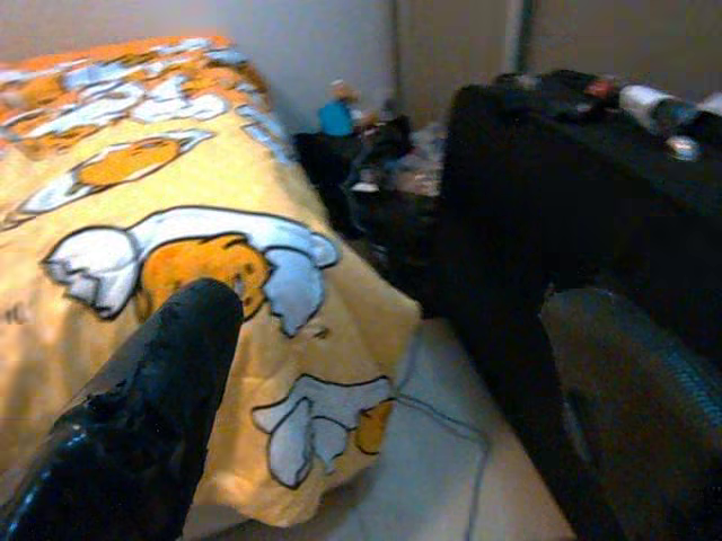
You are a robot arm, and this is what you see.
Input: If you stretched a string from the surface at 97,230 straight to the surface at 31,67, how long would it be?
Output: 931 millimetres.
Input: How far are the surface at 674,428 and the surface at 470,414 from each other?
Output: 889 millimetres.
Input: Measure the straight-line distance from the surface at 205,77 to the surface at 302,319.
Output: 672 millimetres.
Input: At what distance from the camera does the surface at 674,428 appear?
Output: 63 millimetres.
